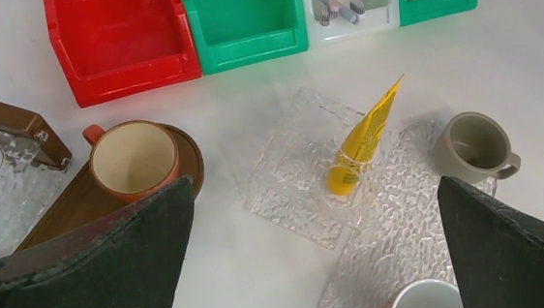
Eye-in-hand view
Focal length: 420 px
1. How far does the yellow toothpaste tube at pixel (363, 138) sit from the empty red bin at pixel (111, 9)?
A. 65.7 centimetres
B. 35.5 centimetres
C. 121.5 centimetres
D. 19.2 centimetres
B. 35.5 centimetres
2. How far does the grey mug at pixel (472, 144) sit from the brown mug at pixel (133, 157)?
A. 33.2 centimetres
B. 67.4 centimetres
A. 33.2 centimetres
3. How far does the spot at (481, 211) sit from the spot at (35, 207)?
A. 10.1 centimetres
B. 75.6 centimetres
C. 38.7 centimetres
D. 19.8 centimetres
C. 38.7 centimetres
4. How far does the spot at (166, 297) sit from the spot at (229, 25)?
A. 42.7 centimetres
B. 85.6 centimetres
A. 42.7 centimetres
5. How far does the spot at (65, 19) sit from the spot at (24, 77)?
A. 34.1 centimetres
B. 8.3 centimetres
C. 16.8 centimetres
B. 8.3 centimetres
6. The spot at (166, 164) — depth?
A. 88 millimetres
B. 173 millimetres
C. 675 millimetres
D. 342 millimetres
D. 342 millimetres
